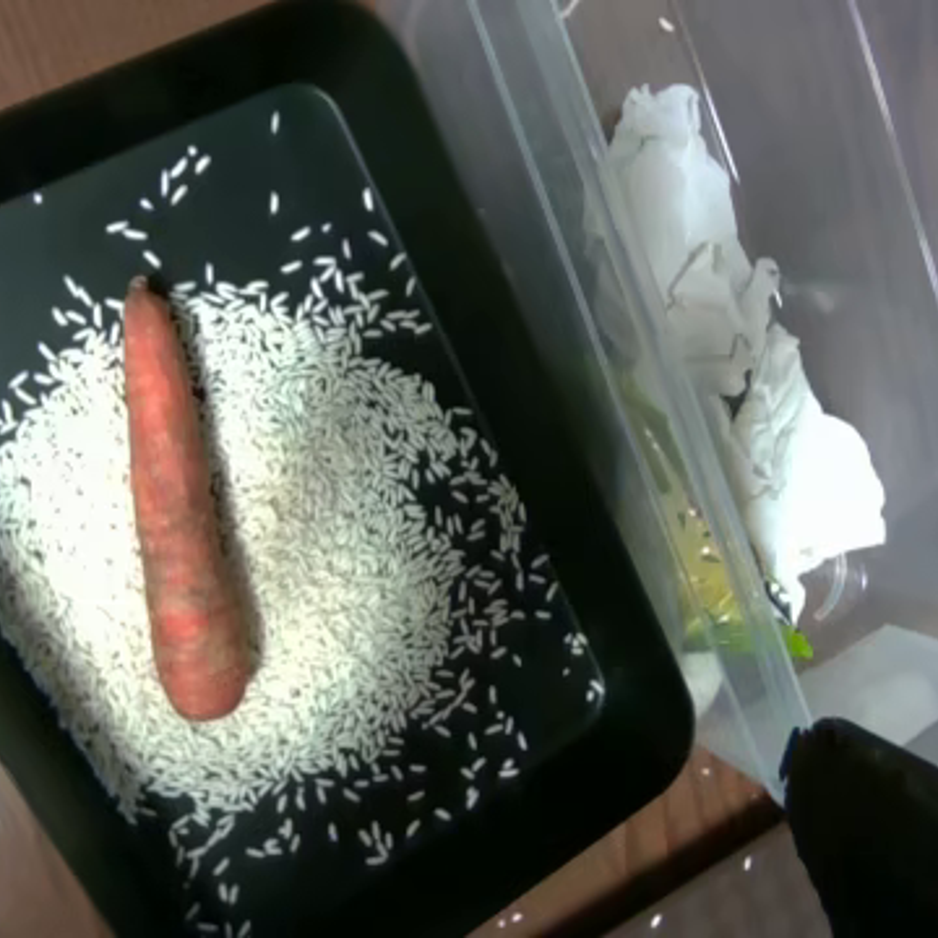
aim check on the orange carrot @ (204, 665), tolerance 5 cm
No.
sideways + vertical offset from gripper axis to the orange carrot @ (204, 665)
Left: 5.2 cm, then down: 9.0 cm.
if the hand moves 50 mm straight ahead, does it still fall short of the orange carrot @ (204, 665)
Yes.
